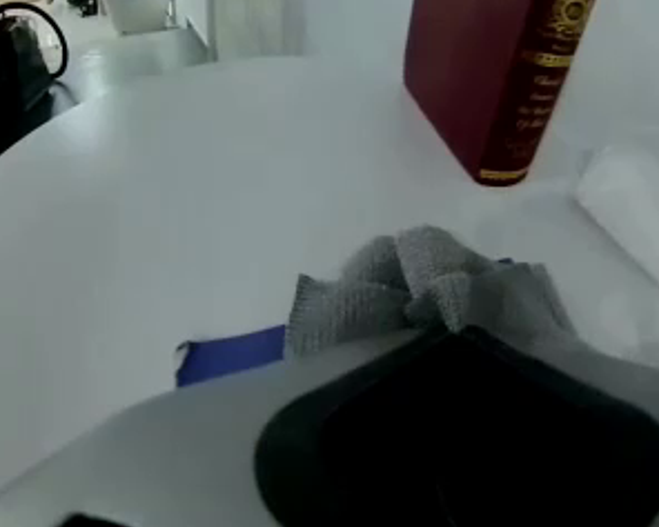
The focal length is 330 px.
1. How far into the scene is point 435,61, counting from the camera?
8.0 inches
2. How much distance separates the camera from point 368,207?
7.2 inches
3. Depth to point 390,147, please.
8.5 inches
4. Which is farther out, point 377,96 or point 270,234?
Point 377,96
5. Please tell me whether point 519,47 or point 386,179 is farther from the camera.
Point 386,179
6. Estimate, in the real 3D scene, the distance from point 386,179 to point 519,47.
4.3 inches
